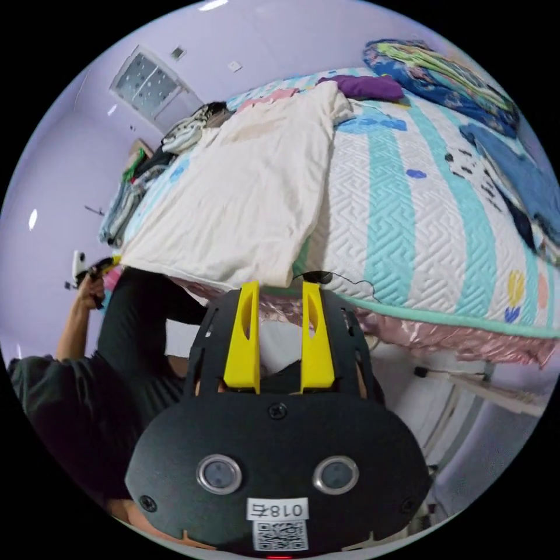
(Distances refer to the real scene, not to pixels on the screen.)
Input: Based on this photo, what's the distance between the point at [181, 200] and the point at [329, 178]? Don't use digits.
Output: forty-one centimetres
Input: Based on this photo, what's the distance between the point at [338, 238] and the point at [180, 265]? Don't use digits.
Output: thirty-four centimetres
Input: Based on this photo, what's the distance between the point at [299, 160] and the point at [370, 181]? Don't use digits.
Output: fourteen centimetres
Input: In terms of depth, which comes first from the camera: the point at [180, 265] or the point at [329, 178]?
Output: the point at [329, 178]
